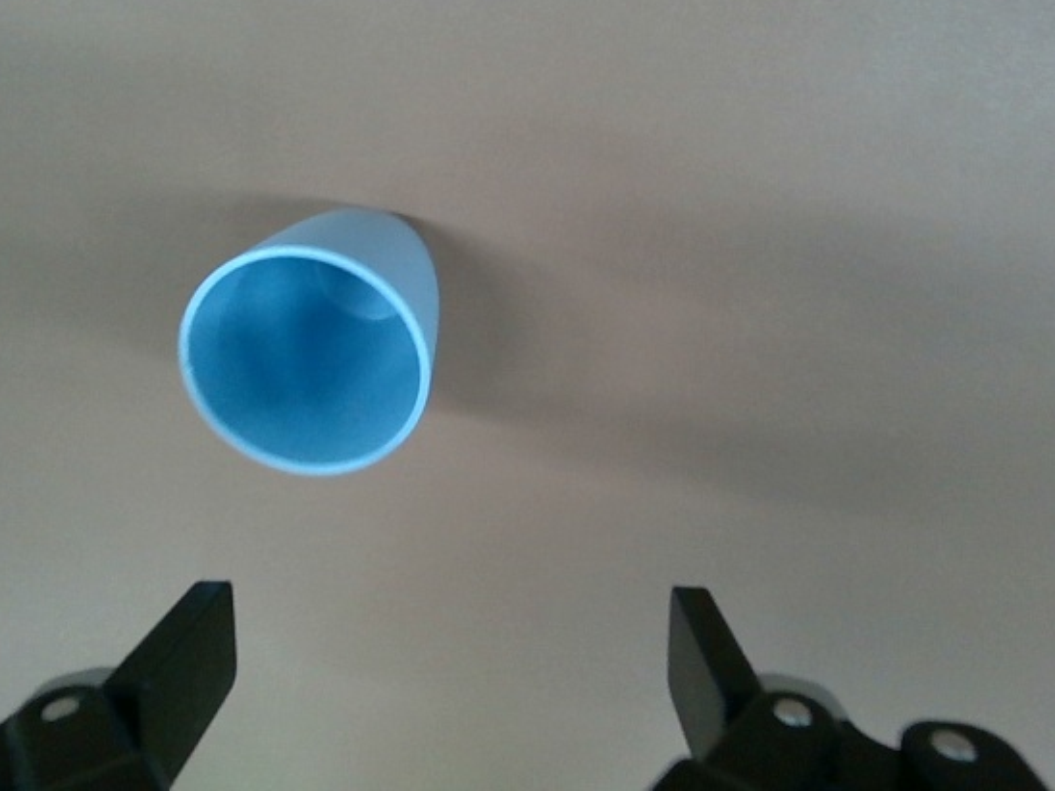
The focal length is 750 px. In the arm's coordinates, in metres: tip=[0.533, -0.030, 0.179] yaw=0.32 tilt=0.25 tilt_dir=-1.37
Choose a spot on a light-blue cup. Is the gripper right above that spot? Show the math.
Light-blue cup: pixel (307, 337)
Spot straight below the gripper: (491, 320)
Error right in the image ≈ -0.077 m
Error up in the image ≈ 0.000 m
Image right, in the arm's axes = (cos(yaw), sin(yaw)) = (cos(0.32), sin(0.32)) = (0.949, 0.315)
Image up, in the arm's axes = (-sin(yaw), cos(yaw)) = (-0.315, 0.949)
Move = error right * image right + error up * image up = -0.077 * (0.949, 0.315) + 0.000 * (-0.315, 0.949) = (-0.073, -0.024) m
Goal = tip + move = (0.533, -0.030) + (-0.073, -0.024) = (0.460, -0.054) m
Length of the move = sqrt((-0.073)^2 + (-0.024)^2) = 0.077 m
Lined up (within 0.02 m)? 0.077 >= 0.02, so no
